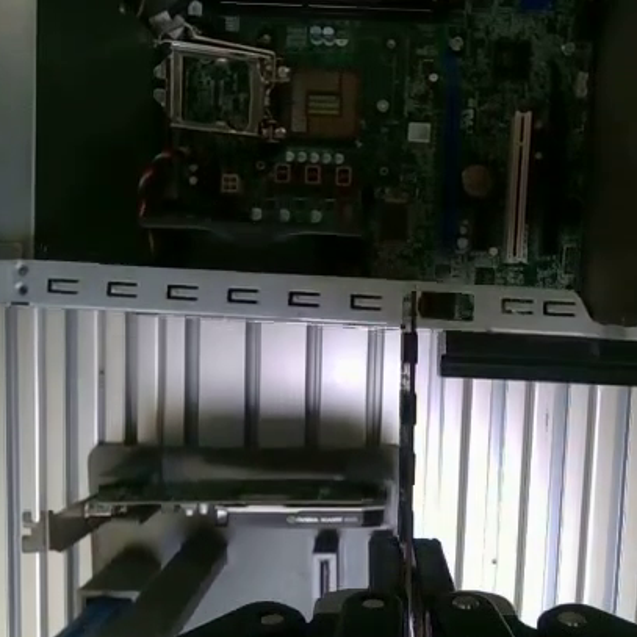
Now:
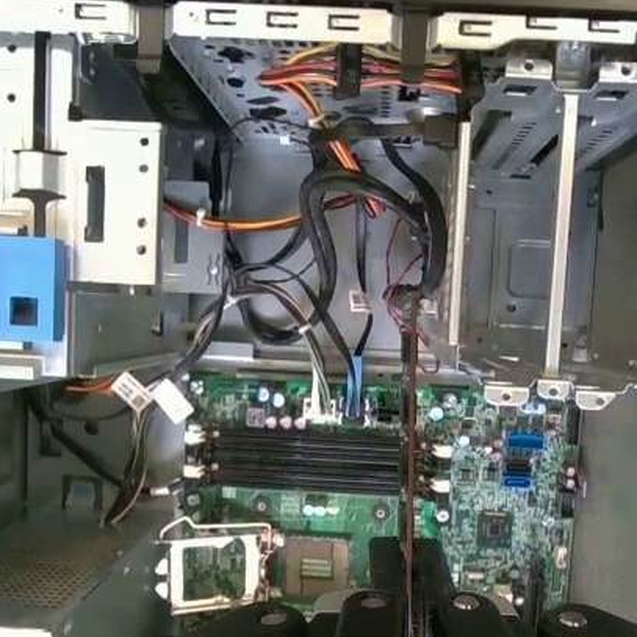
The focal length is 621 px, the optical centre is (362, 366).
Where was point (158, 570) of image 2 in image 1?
[157, 73]
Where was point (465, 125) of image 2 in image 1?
out of view
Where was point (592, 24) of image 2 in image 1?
out of view
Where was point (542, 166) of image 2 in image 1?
out of view
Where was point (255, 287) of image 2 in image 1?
out of view
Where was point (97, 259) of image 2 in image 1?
out of view
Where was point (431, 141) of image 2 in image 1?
out of view
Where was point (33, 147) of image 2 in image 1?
out of view
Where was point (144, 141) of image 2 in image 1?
out of view
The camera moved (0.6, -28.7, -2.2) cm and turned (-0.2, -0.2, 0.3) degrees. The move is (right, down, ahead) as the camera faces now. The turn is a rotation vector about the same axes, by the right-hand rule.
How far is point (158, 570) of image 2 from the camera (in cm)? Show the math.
In image 1: (157, 73)
Lens distortion: small
With the camera's turn undone = (157, 73) rotated by (0.2, 0.2, -0.3) degrees = (158, 72)
Disparity in y = 72 - 570 = -498 px
Pixels from centre = 72 - 366 = -294 px
Depth = (focal length × move down - pixels from centre × move ahead) / disparity = (621 × (-28.7) - (-294) × (-2.2)) / (-498) = (-17822.7 - 646.8) / (-498) = -18469.5 / (-498) = 37.1 cm
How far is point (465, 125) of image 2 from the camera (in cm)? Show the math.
In image 1: out of view, so can't triangulate
Depth by eye ≈ 24.1 cm
